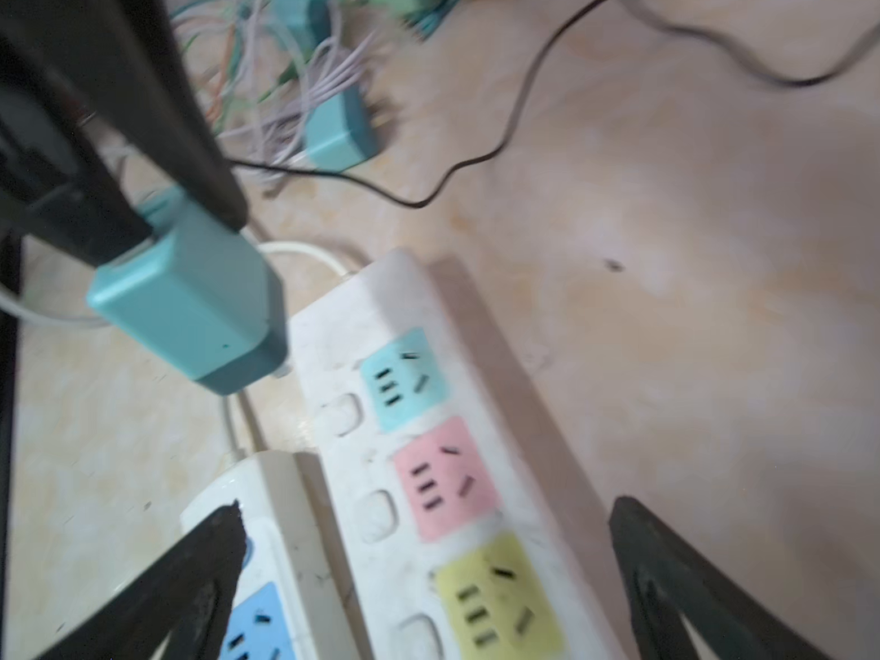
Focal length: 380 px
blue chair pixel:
not in this picture
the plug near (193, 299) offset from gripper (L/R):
left: 5.4 centimetres
